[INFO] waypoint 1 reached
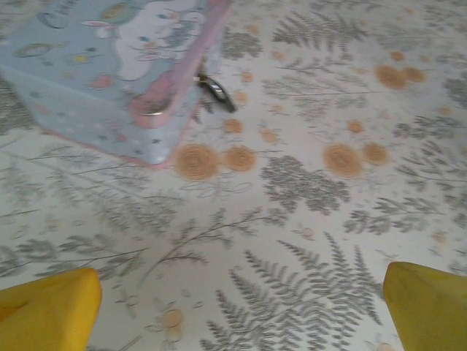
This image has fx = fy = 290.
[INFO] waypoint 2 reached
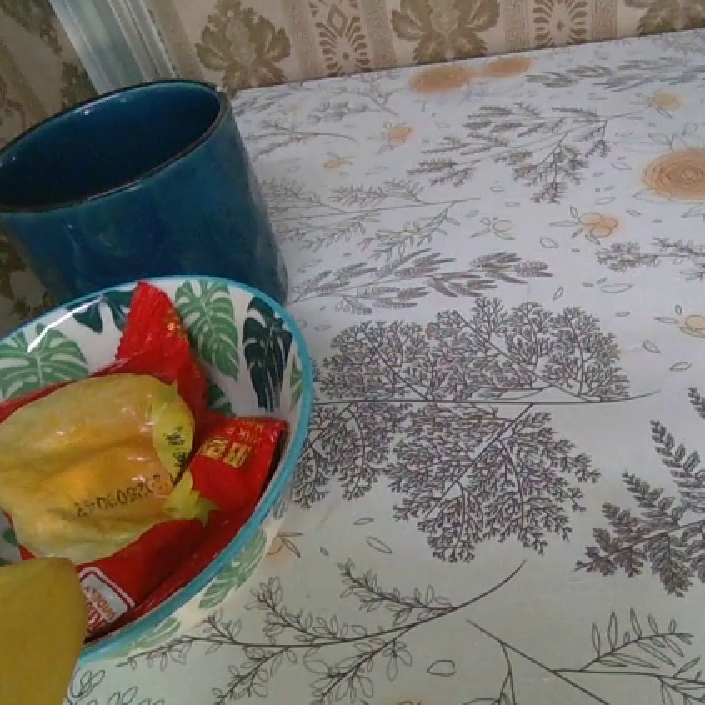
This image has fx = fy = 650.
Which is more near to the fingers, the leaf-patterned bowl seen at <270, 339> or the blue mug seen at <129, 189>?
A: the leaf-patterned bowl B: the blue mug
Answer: A: the leaf-patterned bowl
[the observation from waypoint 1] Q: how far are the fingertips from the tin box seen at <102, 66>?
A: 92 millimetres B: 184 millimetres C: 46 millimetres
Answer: B: 184 millimetres
